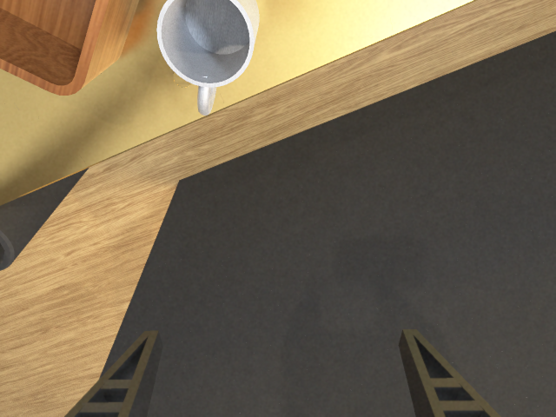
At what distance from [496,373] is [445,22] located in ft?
2.63

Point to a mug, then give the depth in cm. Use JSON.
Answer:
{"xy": [208, 42], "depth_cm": 36.7}

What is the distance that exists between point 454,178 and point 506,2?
515 mm

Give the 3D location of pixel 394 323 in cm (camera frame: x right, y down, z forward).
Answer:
(14.5, 14.3, 50.2)

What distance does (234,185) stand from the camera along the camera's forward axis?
986 mm

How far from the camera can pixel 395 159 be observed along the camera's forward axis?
2.581 feet

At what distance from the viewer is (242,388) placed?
1.701 feet

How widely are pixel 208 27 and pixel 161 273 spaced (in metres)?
0.57

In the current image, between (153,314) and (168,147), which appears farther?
(168,147)

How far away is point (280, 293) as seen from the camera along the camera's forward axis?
24.71 inches

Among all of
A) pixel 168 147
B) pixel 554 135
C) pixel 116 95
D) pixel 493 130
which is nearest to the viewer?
pixel 116 95

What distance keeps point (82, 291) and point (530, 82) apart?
1444mm

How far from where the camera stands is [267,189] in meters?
0.90

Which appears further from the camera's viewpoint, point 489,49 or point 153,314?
point 489,49

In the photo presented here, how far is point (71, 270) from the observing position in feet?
4.47

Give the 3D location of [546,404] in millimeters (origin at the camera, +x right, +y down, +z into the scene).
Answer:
(247, 180, 370)

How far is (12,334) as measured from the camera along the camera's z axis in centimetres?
155.3

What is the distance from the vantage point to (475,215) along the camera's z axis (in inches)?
23.10
